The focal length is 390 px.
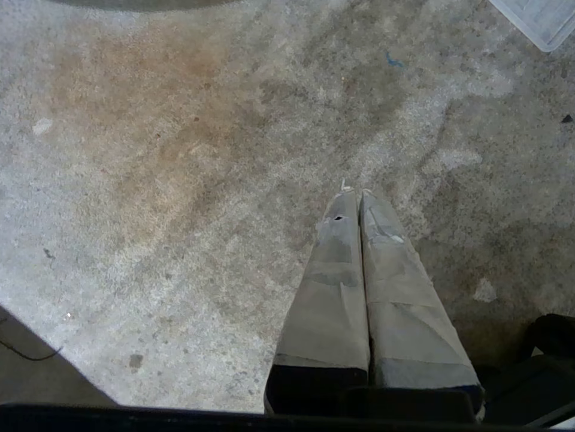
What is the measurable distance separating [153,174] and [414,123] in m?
0.350

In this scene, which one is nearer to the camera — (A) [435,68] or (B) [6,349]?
(A) [435,68]

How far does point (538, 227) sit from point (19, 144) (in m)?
0.704

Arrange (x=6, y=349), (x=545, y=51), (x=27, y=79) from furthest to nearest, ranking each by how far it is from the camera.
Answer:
(x=6, y=349)
(x=27, y=79)
(x=545, y=51)

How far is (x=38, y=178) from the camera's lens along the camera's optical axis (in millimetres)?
547

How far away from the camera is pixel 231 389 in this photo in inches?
22.31

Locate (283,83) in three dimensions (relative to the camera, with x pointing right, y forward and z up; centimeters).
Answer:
(-0.4, 50.3, 17.0)

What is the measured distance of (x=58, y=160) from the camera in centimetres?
54.1

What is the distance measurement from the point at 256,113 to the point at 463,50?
277mm

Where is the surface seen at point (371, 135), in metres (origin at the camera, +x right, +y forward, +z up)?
(0.110, 0.502, 0.105)

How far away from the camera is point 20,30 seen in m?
0.524

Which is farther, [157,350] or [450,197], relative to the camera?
[157,350]

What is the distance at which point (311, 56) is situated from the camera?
49.6 cm

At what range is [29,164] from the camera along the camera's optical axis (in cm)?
54.6

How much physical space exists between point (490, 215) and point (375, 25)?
290 mm

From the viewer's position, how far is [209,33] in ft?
1.651

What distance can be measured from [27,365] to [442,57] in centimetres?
71.7

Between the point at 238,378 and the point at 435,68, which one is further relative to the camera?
the point at 238,378

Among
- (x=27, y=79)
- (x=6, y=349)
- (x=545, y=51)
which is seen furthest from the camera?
(x=6, y=349)

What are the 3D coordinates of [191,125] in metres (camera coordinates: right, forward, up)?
(-0.124, 0.520, 0.117)

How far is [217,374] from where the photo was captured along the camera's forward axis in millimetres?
565

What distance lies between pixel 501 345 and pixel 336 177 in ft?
1.102

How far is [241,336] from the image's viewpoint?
1.815 ft
